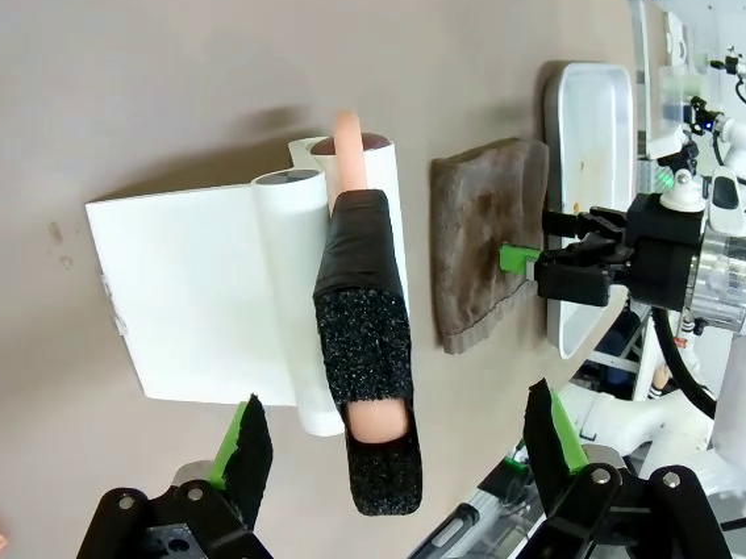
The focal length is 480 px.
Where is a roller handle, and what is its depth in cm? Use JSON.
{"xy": [366, 322], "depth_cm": 10.8}
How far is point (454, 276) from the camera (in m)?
0.377
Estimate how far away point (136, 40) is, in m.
0.190
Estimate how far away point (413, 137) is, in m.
0.334
